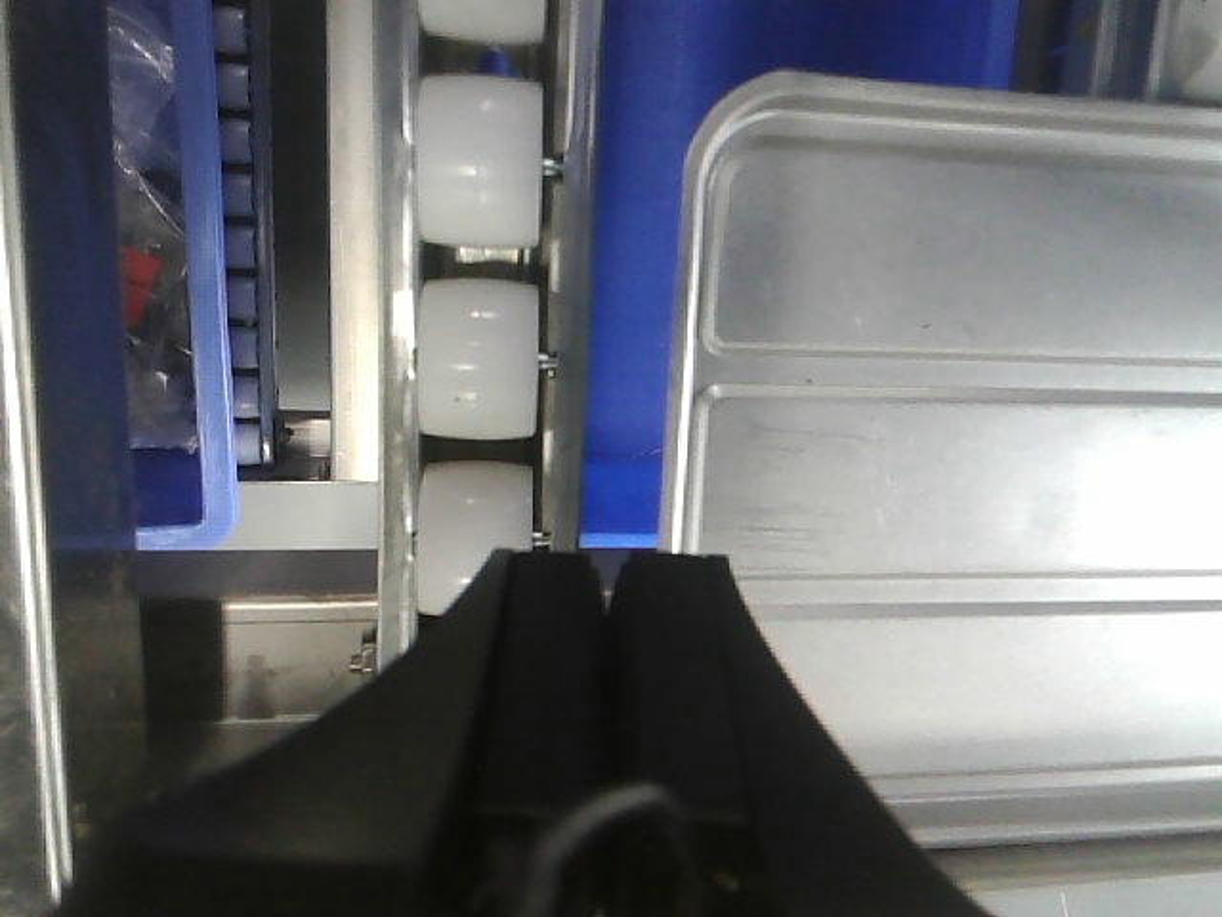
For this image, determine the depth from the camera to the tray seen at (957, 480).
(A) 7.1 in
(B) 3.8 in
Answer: A
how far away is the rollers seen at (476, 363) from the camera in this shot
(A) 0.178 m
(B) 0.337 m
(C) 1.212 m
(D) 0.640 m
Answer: A
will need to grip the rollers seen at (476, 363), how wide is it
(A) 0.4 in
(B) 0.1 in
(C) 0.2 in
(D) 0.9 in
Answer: D
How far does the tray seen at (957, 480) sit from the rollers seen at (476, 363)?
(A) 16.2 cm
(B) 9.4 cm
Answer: B
